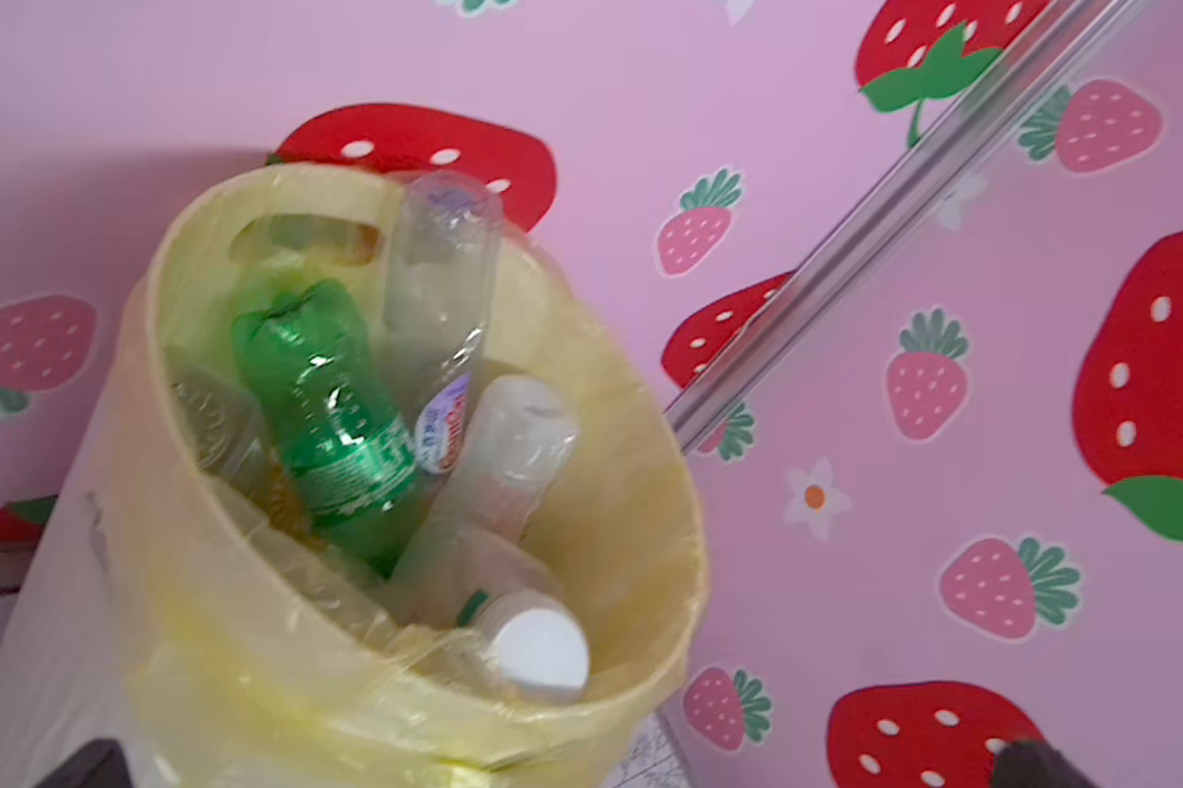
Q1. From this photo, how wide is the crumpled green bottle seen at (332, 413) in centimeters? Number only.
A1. 6.0

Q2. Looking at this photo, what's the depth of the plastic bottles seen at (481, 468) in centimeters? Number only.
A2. 44.6

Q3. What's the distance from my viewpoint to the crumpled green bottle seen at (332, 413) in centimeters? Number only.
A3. 42.3

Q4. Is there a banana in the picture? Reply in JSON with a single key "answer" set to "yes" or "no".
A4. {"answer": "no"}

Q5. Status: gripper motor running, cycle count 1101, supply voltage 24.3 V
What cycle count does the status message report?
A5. 1101 cycles

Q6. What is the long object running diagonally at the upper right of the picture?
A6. It is a shiny, clear or silvery strip running along the wall.

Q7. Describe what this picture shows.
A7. A yellowish bin lined with a thin plastic bag holds several empty plastic bottles, next to pink walls decorated with strawberries and flowers.

